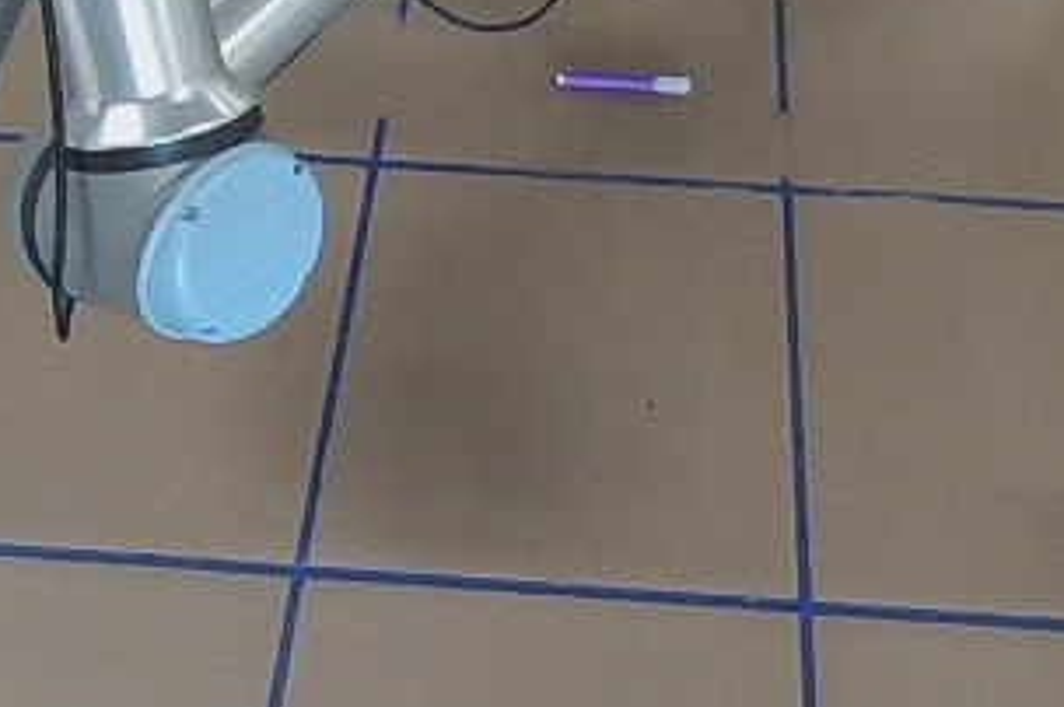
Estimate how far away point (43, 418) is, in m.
1.103
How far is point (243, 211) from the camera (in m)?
0.708
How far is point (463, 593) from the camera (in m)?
1.018
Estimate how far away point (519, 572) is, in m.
1.026
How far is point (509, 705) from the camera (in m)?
0.969
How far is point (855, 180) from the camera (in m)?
1.249
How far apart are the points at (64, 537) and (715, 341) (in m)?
0.569
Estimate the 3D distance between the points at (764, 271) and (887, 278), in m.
0.112
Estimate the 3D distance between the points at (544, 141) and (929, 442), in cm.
45.6
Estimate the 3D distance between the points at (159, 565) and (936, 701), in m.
0.610
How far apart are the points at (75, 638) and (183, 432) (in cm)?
18.3
